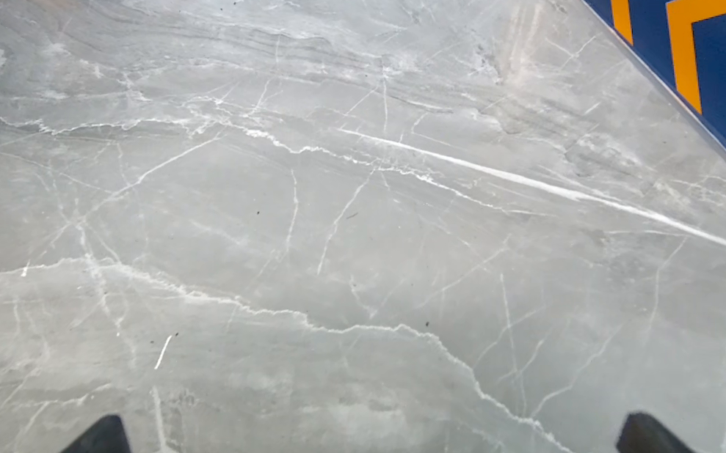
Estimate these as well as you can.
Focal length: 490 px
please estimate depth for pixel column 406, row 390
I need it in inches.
7.2
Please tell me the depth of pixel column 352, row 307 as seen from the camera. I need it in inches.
7.9
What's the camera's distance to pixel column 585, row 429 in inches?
7.0
